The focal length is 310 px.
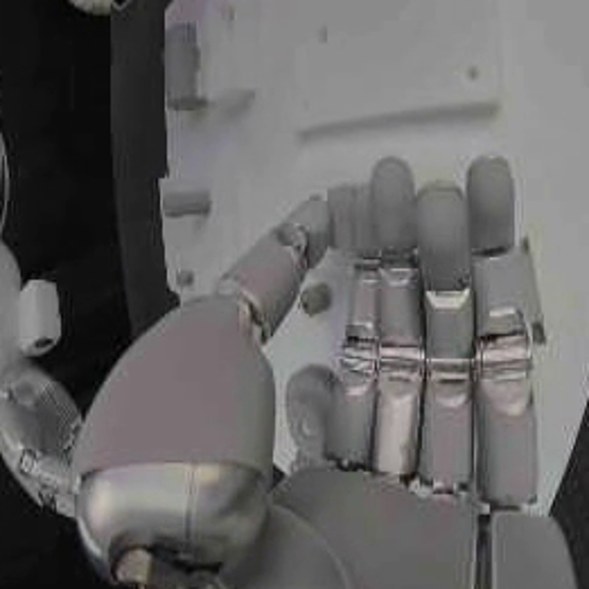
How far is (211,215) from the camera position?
0.24 m

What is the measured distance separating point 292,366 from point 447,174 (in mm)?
145

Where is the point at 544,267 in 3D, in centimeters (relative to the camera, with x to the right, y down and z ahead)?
(9.8, -0.9, 9.7)

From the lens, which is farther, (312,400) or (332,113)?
(312,400)

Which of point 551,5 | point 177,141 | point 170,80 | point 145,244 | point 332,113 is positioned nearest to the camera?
point 551,5

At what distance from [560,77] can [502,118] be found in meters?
0.03

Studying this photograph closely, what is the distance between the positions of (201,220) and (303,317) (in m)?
0.12

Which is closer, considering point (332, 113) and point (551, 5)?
point (551, 5)

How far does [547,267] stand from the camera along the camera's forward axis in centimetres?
9.6

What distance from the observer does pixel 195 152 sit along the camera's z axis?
260 millimetres

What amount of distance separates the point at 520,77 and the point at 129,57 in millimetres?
500

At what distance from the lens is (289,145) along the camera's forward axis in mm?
179

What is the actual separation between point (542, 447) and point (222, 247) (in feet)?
0.76

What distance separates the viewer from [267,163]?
0.20 metres

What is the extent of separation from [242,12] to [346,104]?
0.10m

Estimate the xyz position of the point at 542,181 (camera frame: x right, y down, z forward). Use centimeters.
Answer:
(9.5, -3.5, 9.2)

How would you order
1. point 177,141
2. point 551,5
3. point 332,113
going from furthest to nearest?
point 177,141 > point 332,113 > point 551,5

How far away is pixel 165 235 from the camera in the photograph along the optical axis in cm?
30.4

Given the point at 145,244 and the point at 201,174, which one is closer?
the point at 201,174

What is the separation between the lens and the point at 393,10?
0.11 metres

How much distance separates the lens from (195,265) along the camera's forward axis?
0.27 meters

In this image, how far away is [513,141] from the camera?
97 mm

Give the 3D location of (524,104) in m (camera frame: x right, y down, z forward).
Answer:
(0.088, -0.059, 0.090)
